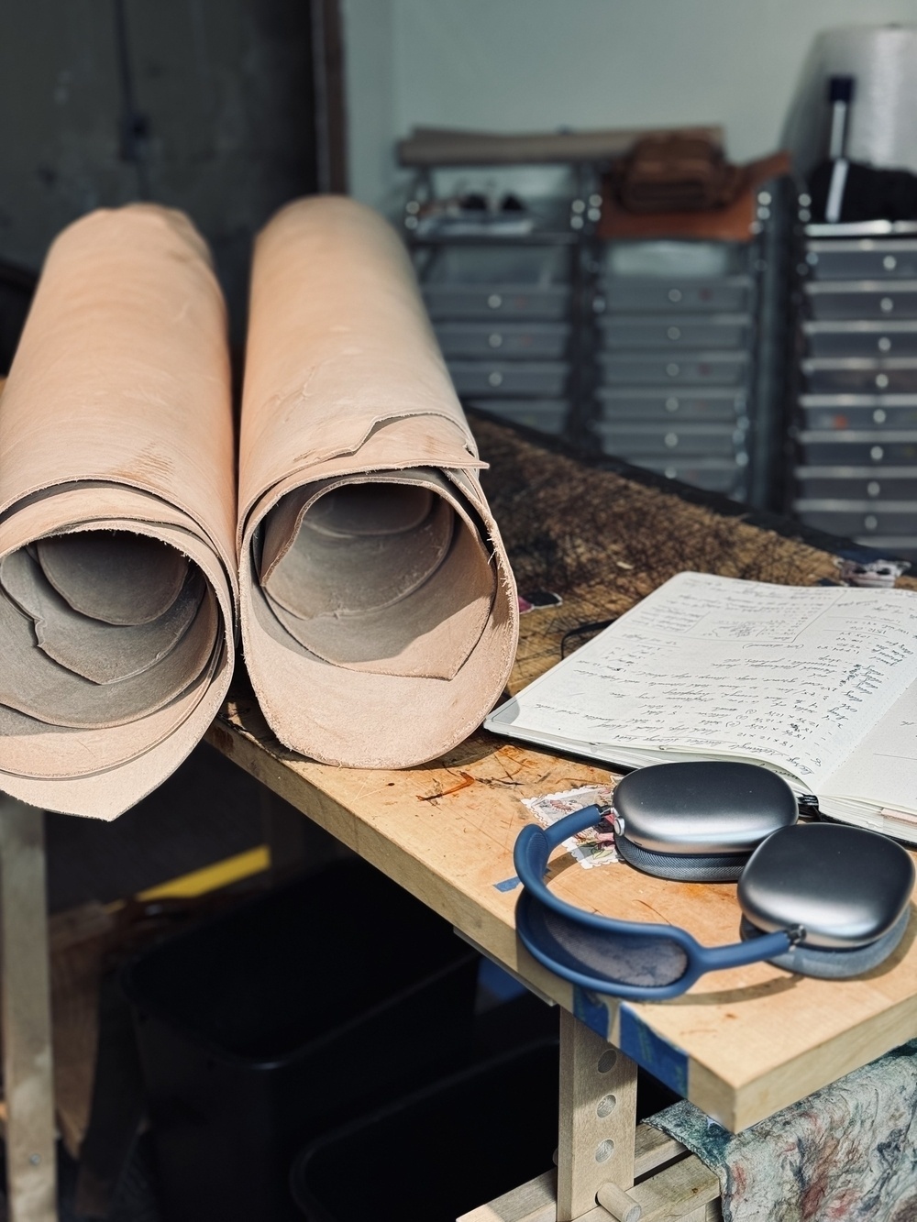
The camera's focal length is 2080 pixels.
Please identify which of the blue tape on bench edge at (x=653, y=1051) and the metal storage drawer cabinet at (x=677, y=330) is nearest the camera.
blue tape on bench edge

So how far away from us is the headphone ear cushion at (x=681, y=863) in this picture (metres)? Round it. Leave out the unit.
1.16

